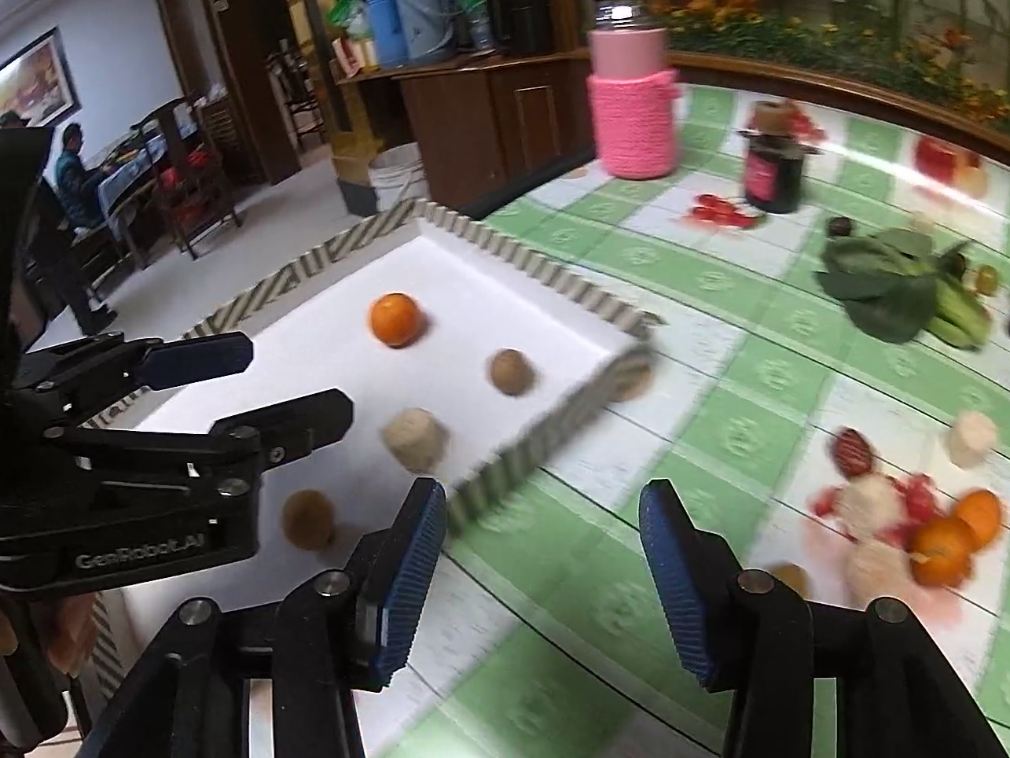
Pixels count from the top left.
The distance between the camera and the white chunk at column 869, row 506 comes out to 15.7 cm.
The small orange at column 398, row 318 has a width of 3.1 cm.
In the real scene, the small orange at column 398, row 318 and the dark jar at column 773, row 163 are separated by 30.8 cm, point to point.
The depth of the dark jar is 33.3 cm.
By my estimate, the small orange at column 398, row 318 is 26.8 cm from the camera.
